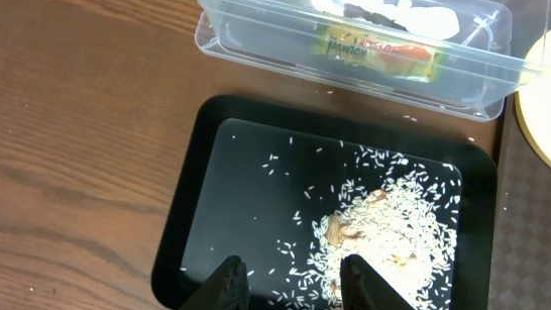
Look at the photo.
**Need depth of the spot at 540,131 from the camera. In mm, please.**
around 315 mm

**The spot at 51,114 from the spot at 542,0, distance (mm)?**
around 486 mm

**What distance is the spot at 277,57 from the camera at (mm)?**
around 341 mm

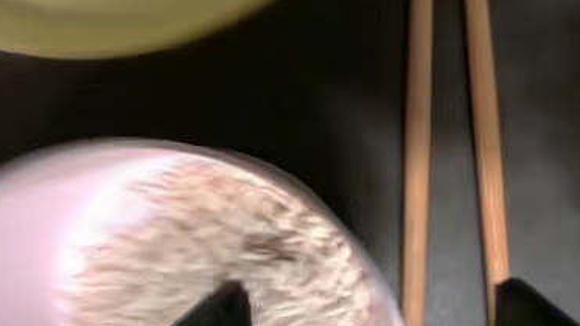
**Need depth of the spot at 484,61 from the camera. In mm, please.**
around 140 mm

**The spot at 286,69 from the spot at 484,61, distance (mm)?**
around 58 mm

**What distance is the spot at 286,69 from the camera at (mm)?**
around 150 mm

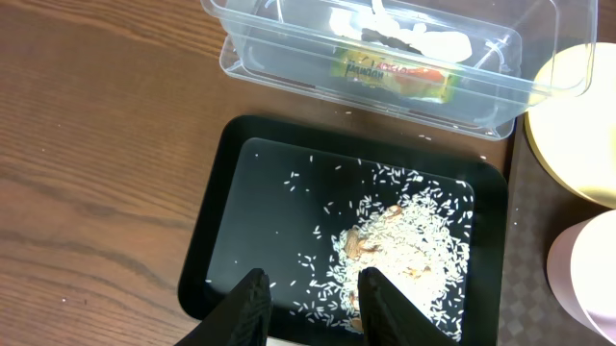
**Need depth of the spot at 192,226 from the camera. In mm, please.**
around 315 mm

**The spot at 530,88 from the spot at 390,205, distance (mm)?**
around 154 mm

**What distance is the spot at 530,88 from the camera at (mm)?**
around 241 mm

